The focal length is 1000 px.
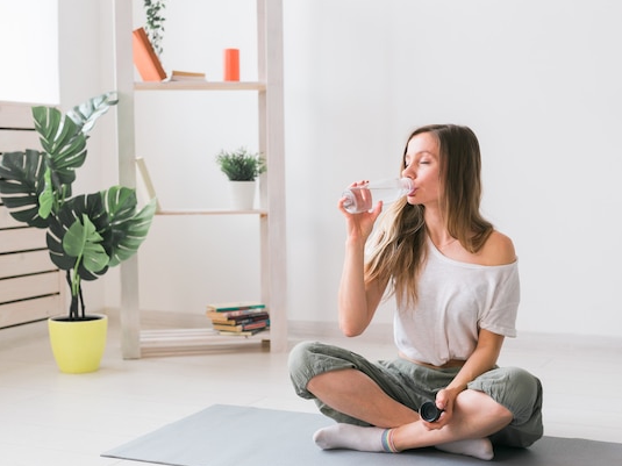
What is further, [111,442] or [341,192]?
[341,192]

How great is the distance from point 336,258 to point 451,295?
169 centimetres

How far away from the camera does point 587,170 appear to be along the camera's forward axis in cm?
352

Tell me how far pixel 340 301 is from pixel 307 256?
1685 millimetres

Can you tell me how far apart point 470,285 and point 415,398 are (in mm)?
291

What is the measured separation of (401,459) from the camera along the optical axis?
7.23 ft

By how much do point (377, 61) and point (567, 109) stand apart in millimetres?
739

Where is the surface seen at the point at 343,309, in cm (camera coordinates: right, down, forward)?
(7, 17, 227)

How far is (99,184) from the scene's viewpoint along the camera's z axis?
14.3 feet

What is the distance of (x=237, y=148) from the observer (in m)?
4.05

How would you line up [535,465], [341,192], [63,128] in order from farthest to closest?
[341,192]
[63,128]
[535,465]

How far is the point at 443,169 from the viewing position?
89.2 inches

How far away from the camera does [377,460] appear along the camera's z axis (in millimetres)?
2194

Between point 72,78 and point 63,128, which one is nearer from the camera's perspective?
point 63,128

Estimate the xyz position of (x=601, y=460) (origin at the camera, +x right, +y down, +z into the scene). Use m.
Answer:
(0.65, 0.51, 2.22)

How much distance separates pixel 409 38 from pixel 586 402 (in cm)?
157

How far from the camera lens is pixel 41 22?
410 centimetres

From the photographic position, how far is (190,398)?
292 cm

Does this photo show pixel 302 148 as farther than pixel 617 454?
Yes

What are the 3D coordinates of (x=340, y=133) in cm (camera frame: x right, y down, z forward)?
(11, -39, 388)

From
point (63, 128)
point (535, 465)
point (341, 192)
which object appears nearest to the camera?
point (535, 465)

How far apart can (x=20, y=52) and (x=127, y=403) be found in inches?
75.4

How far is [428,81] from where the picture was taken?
3.73 m
